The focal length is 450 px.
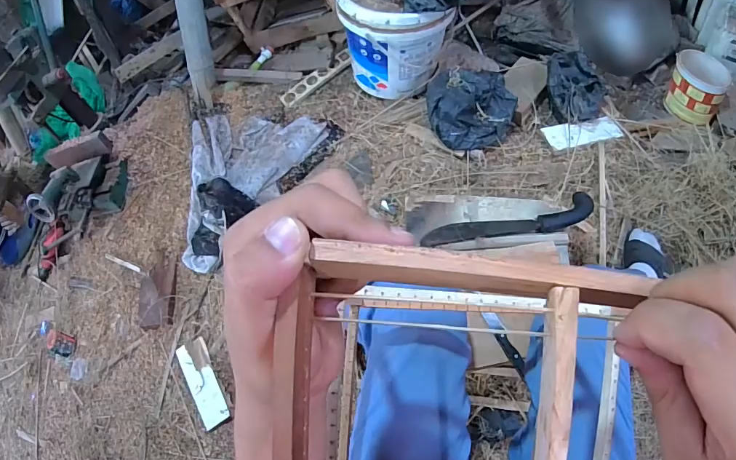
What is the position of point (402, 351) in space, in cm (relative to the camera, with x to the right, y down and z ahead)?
(3.8, 13.6, 49.0)

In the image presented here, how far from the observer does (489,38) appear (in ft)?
4.417

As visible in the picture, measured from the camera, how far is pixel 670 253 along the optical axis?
0.912 meters

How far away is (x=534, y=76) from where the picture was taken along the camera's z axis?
3.935ft

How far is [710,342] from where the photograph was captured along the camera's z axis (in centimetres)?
10.4

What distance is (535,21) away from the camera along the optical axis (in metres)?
1.257

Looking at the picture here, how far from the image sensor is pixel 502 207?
83.2cm

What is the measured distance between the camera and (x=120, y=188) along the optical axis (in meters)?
1.225

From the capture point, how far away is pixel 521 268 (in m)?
0.167

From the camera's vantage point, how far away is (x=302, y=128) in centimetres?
124.7
